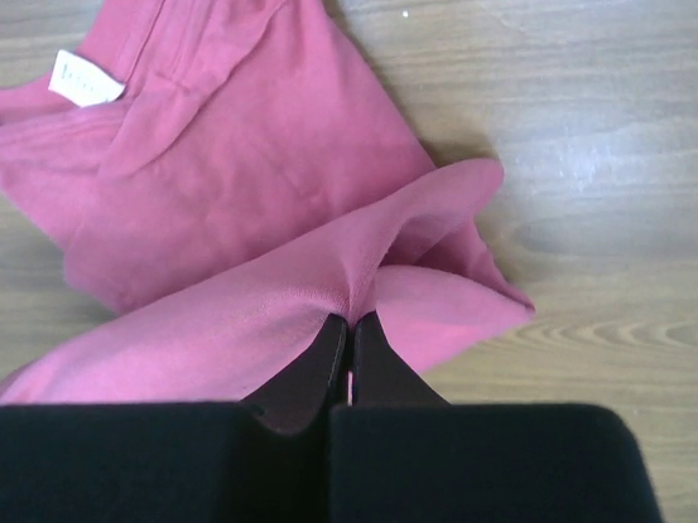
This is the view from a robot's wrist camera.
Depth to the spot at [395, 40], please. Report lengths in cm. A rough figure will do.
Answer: approx. 24 cm
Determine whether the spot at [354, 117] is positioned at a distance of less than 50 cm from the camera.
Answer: yes
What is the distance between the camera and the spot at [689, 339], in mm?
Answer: approx. 290 mm
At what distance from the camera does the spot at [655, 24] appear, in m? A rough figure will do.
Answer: approx. 0.21 m
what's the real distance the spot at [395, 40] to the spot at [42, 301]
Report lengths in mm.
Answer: approx. 310 mm
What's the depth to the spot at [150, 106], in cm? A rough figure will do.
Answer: approx. 27 cm
